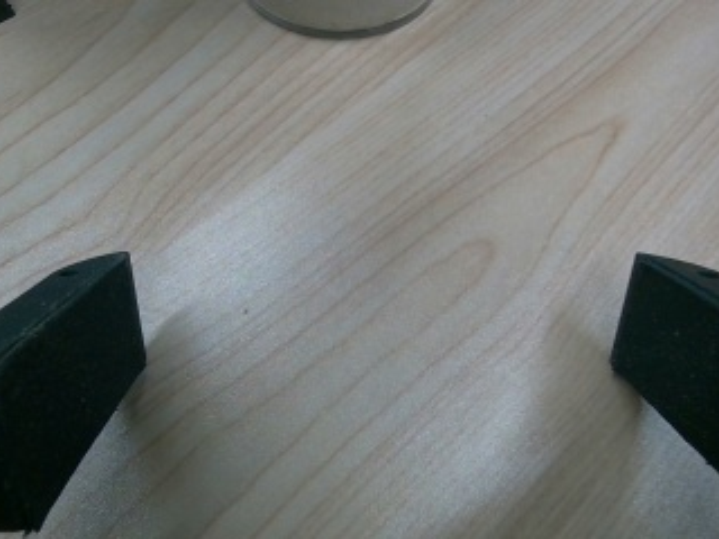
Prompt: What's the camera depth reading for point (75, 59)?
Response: 12.3 cm

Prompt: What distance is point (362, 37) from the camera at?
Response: 13.0 cm

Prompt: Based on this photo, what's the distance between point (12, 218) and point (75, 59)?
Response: 4.8 cm

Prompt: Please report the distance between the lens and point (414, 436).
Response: 8.9 cm

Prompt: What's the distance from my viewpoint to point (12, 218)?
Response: 10.4 cm

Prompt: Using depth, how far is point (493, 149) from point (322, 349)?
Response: 6.3 cm

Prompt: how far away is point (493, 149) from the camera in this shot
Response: 11.7 cm

